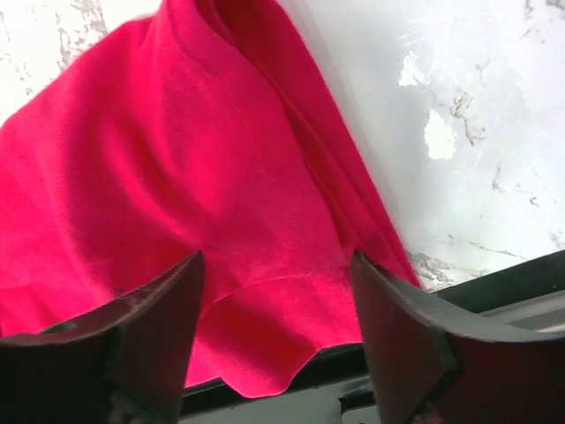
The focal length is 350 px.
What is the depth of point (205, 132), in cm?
12.7
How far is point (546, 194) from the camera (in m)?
0.127
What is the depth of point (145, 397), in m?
0.084
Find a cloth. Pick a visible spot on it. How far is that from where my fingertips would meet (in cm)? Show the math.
Where the fingertips would meet: at (276, 261), depth ≈ 14.9 cm
Cloth: at (177, 194), depth ≈ 14.1 cm
Ahead = object depth − fingertip depth = 14.1 − 14.9 = -0.8 cm
Right of the fingertips ≈ -4.1 cm
Down from the fingertips ≈ -2.8 cm
Total distance = √(ahead² + right² + down²) = √((-0.8)² + (-4.1)² + (-2.8)²) = 5.0 cm
